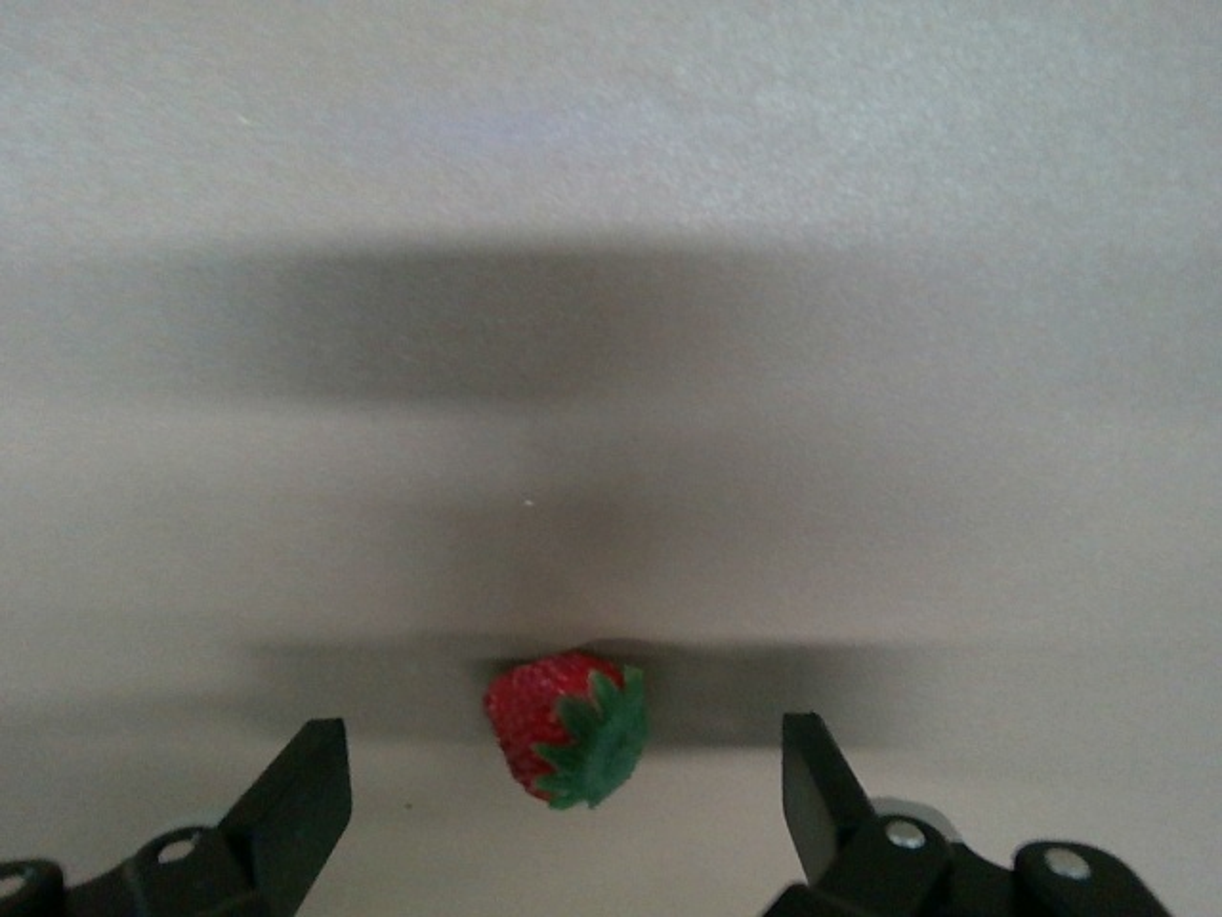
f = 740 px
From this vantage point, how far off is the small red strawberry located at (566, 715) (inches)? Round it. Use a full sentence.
From the lens, the small red strawberry located at (566, 715) is about 6 inches away.

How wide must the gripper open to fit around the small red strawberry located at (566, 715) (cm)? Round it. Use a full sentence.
Side to side, the width of the small red strawberry located at (566, 715) is about 3 centimeters.

